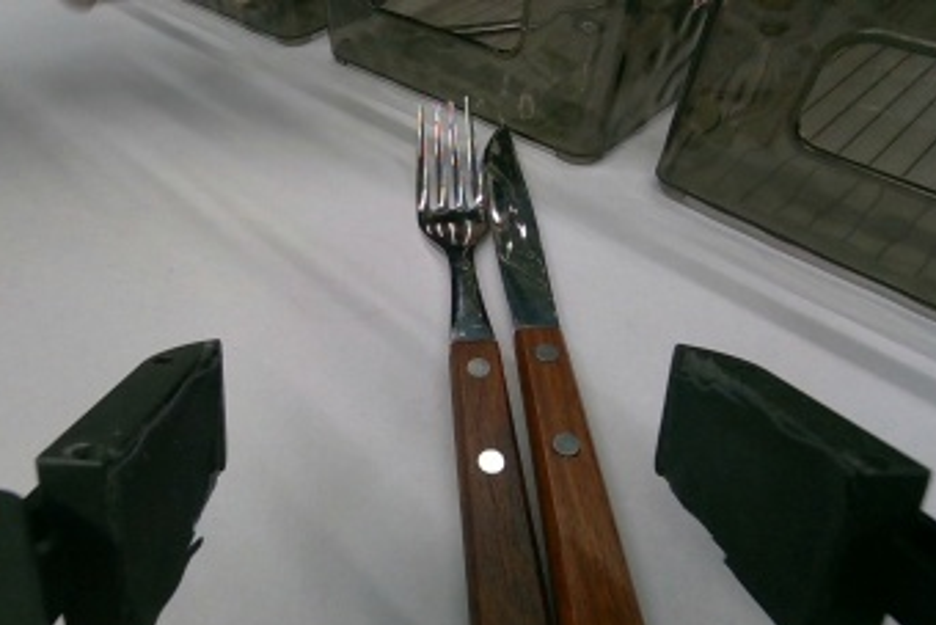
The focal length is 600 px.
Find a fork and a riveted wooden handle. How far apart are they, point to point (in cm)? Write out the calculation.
Fork: pixel (510, 620), depth ≈ 11.1 cm
Riveted wooden handle: pixel (505, 579), depth ≈ 11.6 cm
Offset across the image ≈ 0.6 cm
Depth offset = 11.6 - 11.1 = 0.5 cm
Straight-line distance = √(offset across the image² + depth offset²) = √(0.6² + 0.5²) = 0.8 cm
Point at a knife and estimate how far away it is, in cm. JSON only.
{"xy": [596, 598], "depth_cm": 11.2}
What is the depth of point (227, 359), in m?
0.171
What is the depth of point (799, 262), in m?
0.180
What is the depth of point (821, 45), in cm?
14.9
